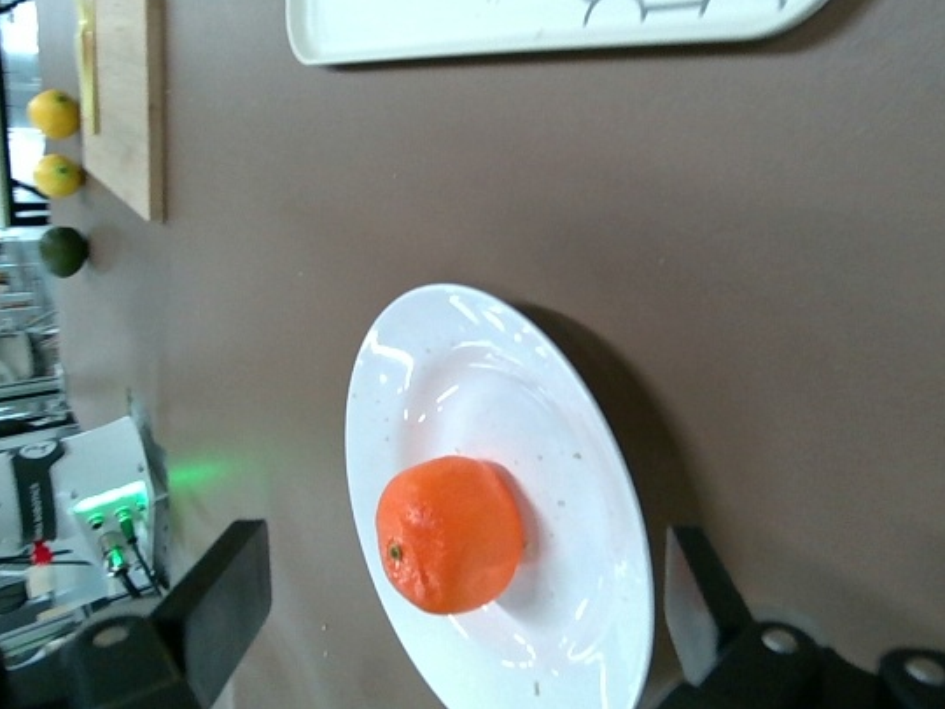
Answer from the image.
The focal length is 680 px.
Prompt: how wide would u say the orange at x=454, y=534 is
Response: 0.072 m

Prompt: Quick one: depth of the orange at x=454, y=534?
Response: 0.306 m

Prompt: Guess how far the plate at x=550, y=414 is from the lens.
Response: 0.310 m

